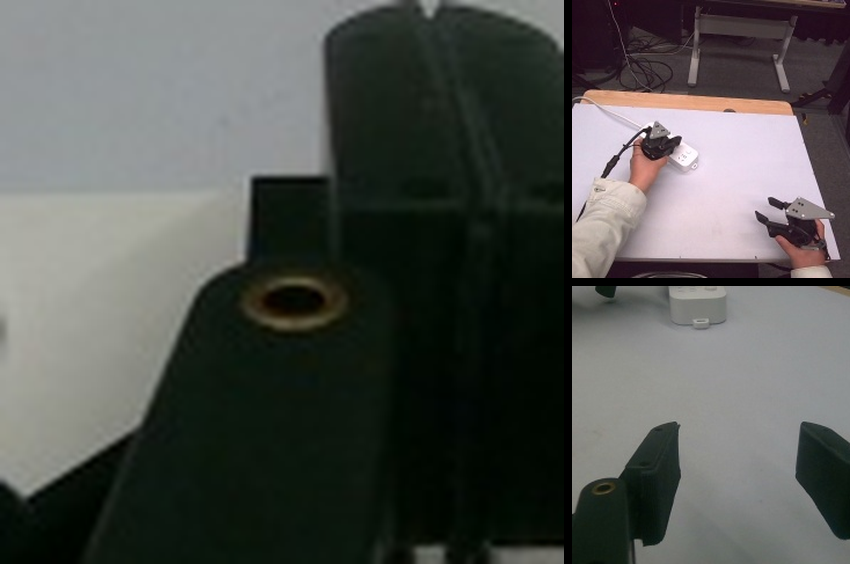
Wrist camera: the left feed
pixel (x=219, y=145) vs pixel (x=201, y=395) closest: Pixel (x=201, y=395)
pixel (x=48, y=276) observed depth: 120 mm
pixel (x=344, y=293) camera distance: 77 mm
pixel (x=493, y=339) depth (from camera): 84 mm
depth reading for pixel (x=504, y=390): 85 mm
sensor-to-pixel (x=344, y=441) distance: 66 mm
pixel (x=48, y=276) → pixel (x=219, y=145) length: 61 mm
